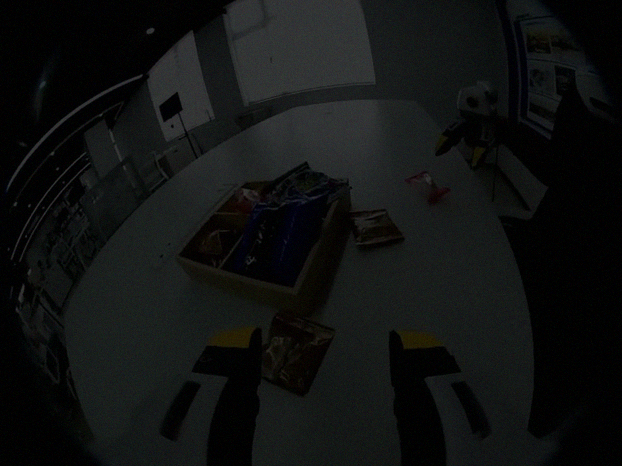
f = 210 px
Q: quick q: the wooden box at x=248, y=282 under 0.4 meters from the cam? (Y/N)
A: Y
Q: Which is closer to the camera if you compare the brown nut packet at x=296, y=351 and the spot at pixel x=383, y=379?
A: The spot at pixel x=383, y=379
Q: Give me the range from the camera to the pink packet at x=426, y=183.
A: 0.295 meters
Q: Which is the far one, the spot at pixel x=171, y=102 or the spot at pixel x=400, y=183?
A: The spot at pixel x=171, y=102
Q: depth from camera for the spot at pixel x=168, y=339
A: 0.186 meters
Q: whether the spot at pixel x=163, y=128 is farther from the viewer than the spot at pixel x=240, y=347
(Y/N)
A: Y
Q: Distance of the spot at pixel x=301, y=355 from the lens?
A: 0.159 meters
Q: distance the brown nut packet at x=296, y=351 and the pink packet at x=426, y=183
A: 0.301 meters
